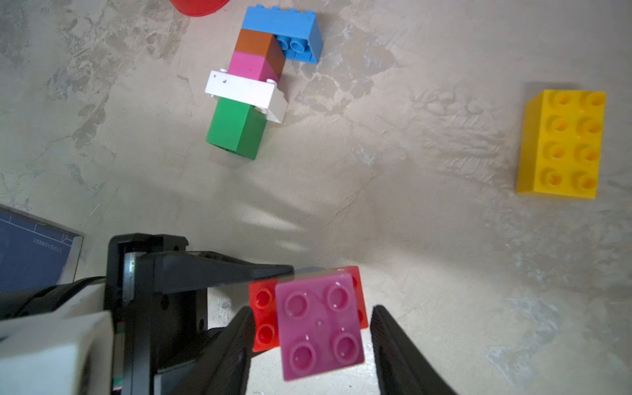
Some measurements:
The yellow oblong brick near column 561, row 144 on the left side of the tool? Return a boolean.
False
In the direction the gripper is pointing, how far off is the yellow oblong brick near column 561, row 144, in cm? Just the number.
8.0
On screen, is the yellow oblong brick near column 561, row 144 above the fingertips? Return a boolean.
True
